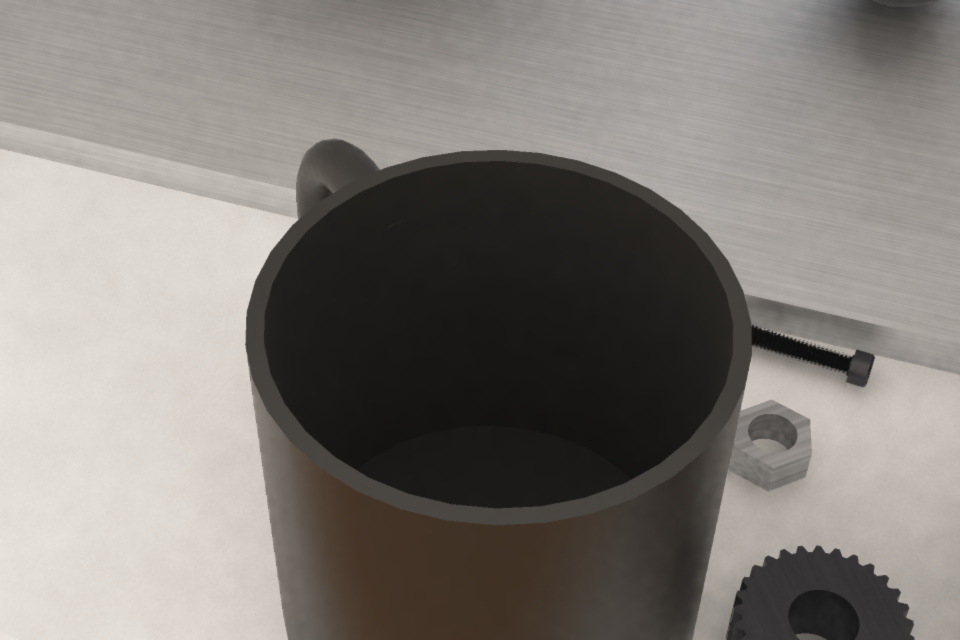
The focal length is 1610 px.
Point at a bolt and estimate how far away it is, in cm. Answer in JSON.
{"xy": [823, 357], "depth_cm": 35.9}
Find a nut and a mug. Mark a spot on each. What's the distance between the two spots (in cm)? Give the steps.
Nut: at (776, 429), depth ≈ 34.7 cm
Mug: at (492, 400), depth ≈ 34.0 cm
Gap in the image plane ≈ 6.1 cm
Depth gap = 34.7 − 34.0 = 0.7 cm
Total distance = √(gap in the image plane² + depth gap²) = √(6.1² + 0.7²) = 6.1 cm
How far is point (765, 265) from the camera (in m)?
0.372
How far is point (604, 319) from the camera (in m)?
0.311
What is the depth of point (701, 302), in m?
0.282
